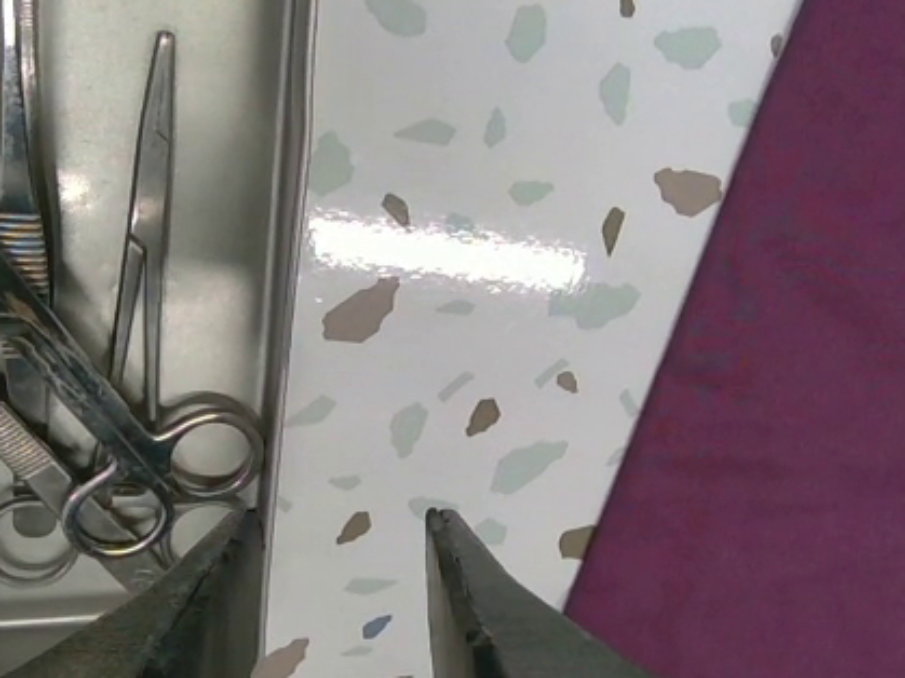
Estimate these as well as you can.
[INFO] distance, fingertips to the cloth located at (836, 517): 21.3 cm.
